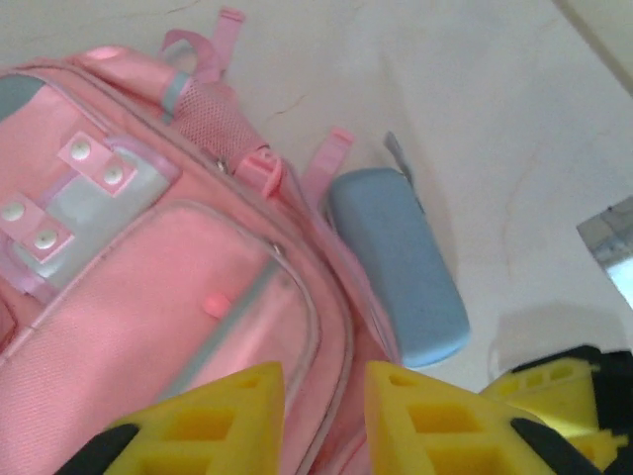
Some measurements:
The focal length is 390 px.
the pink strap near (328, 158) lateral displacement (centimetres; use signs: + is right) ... 0.8
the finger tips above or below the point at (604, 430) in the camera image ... above
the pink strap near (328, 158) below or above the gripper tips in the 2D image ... above
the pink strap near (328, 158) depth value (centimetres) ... 38.5
